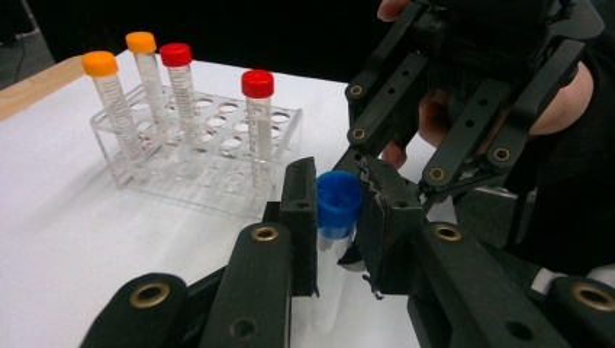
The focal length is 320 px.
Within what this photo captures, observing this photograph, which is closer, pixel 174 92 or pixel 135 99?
pixel 174 92

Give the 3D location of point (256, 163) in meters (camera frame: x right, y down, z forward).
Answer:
(-0.038, -0.009, 0.234)

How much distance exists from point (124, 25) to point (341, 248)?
144.9 centimetres

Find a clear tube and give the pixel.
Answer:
[329,283]

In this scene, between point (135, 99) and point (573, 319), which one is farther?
point (135, 99)

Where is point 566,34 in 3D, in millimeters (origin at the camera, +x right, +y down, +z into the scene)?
(98, -53, 119)

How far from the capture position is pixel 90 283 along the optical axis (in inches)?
8.72

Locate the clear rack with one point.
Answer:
[196,145]

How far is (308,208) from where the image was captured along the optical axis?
7.8 cm

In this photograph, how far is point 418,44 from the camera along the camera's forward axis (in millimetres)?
147

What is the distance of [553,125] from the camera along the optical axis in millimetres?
166

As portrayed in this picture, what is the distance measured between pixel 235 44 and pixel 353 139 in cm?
103.1

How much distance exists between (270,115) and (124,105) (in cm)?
12.2

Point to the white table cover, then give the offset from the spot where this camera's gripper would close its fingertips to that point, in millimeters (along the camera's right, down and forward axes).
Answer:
(89, 239), offset (-183, 44, 134)

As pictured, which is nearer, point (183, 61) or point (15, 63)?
point (183, 61)

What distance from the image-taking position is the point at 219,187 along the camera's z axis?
0.862 ft

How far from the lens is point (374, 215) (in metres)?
0.085

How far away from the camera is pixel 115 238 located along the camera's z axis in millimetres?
250

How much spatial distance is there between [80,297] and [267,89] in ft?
0.625

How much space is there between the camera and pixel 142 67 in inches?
10.47
